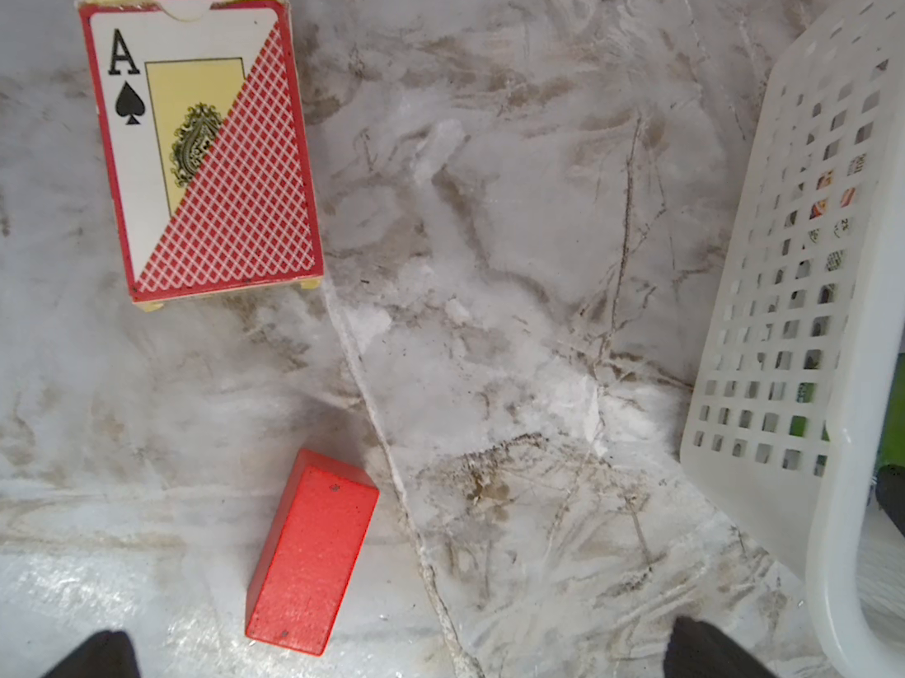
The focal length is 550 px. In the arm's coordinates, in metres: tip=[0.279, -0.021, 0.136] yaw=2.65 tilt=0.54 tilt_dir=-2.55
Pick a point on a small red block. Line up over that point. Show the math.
Small red block: pixel (326, 503)
Spot straight below the gripper: (329, 500)
Error right in the image ≈ -0.001 m
Error up in the image ≈ 0.000 m
Image right, in the arm's axes = (cos(yaw), sin(yaw)) = (cos(2.65), sin(2.65)) = (-0.882, 0.472)
Image up, in the arm's axes = (-sin(yaw), cos(yaw)) = (-0.472, -0.882)
Move = error right × image right + error up × image up = -0.001 × (-0.882, 0.472) + 0.000 × (-0.472, -0.882) = (0.001, 0.000) m
Target = tip + move = (0.279, -0.021) + (0.001, 0.000) = (0.280, -0.021) m
Length of the move = √(0.001² + 0.000²) = 0.001 m
Lined up before the move (within 0.02 m)? 0.001 < 0.02, so yes
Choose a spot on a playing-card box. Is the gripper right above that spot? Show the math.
Playing-card box: pixel (189, 54)
Spot straight below the gripper: (329, 500)
Error right in the image ≈ -0.044 m
Error up in the image ≈ 0.139 m
Image right, in the arm's axes = (cos(yaw), sin(yaw)) = (cos(2.65), sin(2.65)) = (-0.882, 0.472)
Image up, in the arm's axes = (-sin(yaw), cos(yaw)) = (-0.472, -0.882)
Move = error right × image right + error up × image up = -0.044 × (-0.882, 0.472) + 0.139 × (-0.472, -0.882) = (-0.027, -0.143) m
Target = tip + move = (0.279, -0.021) + (-0.027, -0.143) = (0.252, -0.164) m
Length of the move = √((-0.027)² + (-0.143)²) = 0.146 m
Lined up (within 0.02 m)? 0.146 ≥ 0.02, so no
